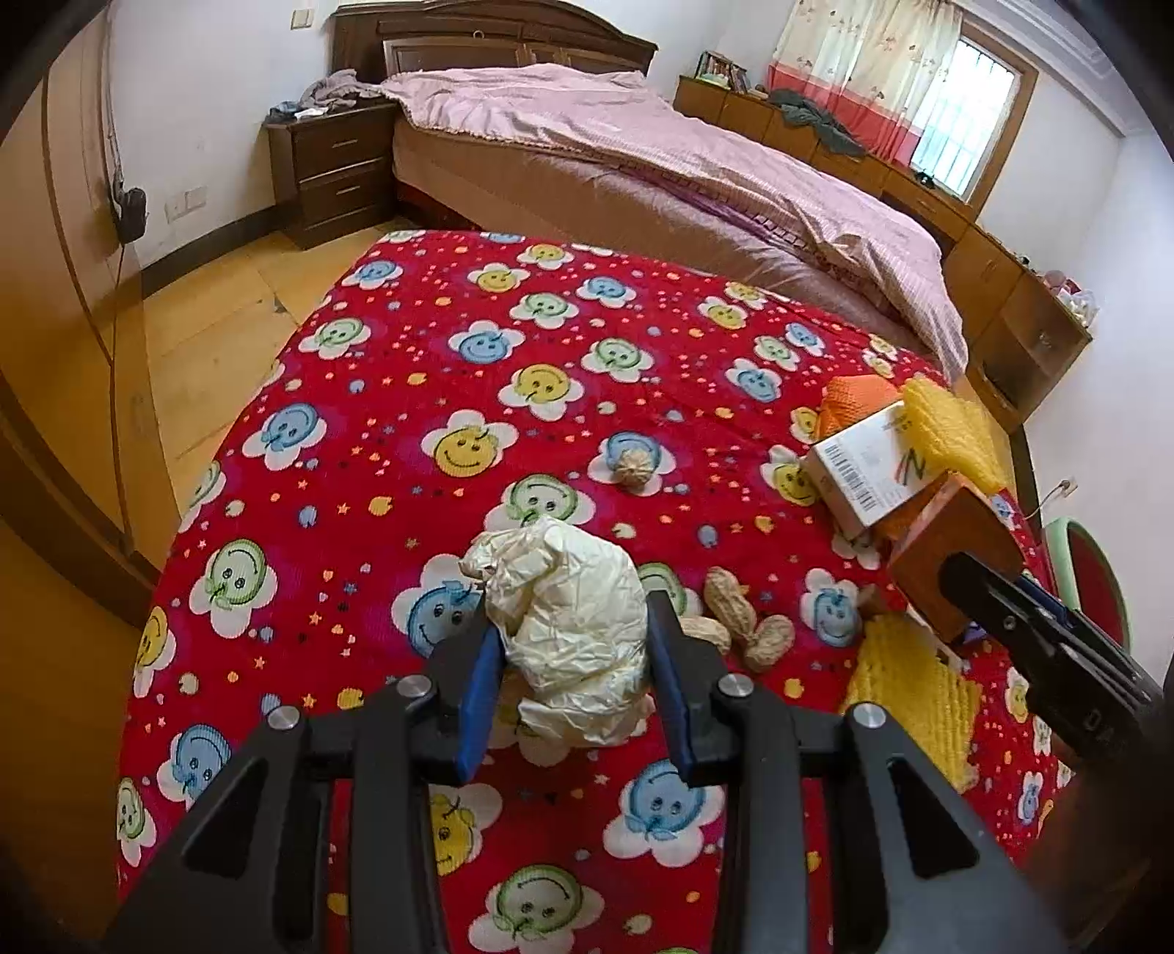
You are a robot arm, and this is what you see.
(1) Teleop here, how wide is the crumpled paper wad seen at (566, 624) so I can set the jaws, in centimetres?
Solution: about 3.4 cm
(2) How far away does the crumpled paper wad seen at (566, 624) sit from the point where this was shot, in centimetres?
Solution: about 9.5 cm
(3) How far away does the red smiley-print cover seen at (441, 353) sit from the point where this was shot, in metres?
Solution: about 0.220 m
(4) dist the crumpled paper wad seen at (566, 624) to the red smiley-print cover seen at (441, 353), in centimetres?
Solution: about 17.4 cm
